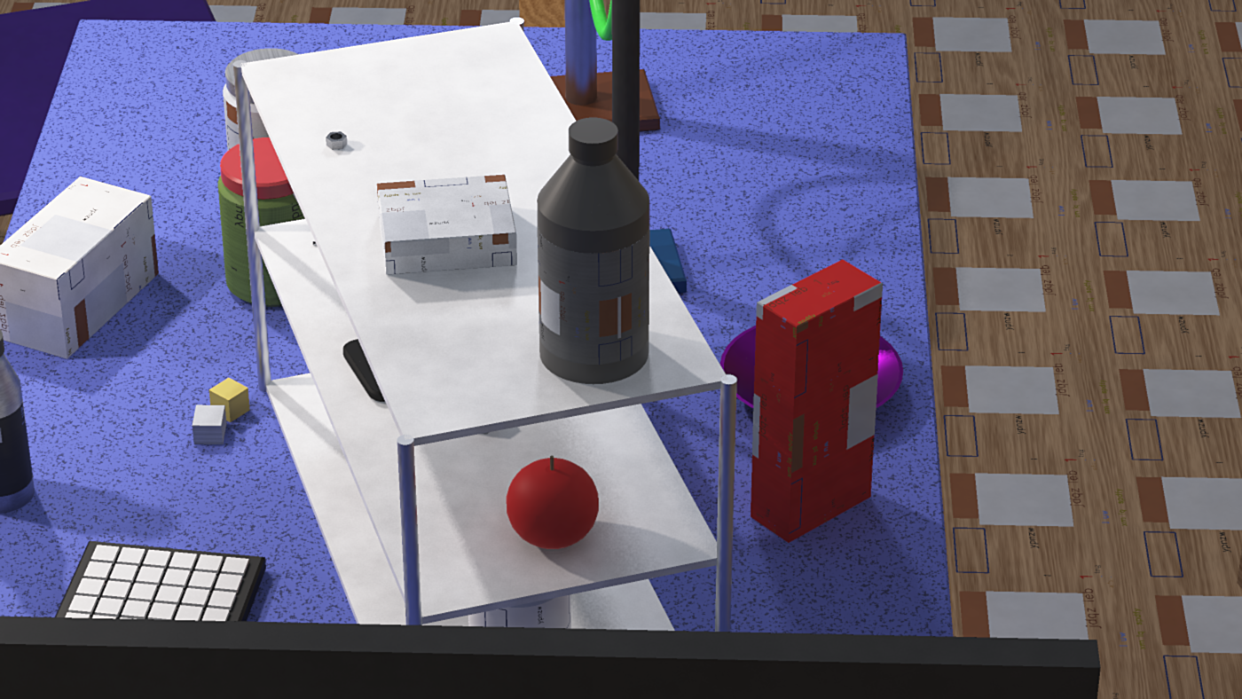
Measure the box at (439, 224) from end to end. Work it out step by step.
True size ≈ 8.6 cm
Edges: (381, 229), (513, 219)
Apparent size = √((513 − 381)² + (229 − 219)²) = 132 px
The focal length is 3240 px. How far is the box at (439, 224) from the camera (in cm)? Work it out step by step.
Distance from the camera = focal length × true size ÷ apparent size = 3240 × 8.6 ÷ 132 = 211.1 cm
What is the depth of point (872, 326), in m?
2.299
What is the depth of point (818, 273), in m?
2.293
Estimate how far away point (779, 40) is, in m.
2.949
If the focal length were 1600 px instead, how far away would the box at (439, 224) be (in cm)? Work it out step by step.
Distance from the camera = focal length × true size ÷ apparent size = 1600 × 8.6 ÷ 132 = 104.2 cm
